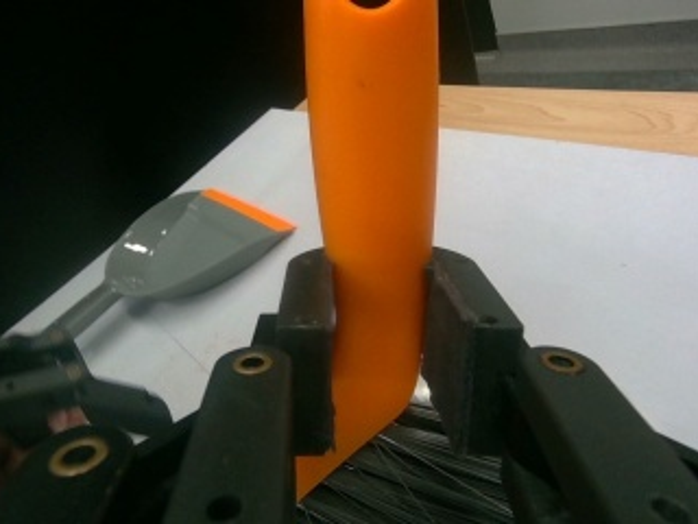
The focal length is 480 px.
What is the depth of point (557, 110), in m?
0.43
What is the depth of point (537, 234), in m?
0.31
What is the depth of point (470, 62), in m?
1.50
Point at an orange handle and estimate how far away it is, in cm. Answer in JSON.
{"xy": [371, 46], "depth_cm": 7.9}
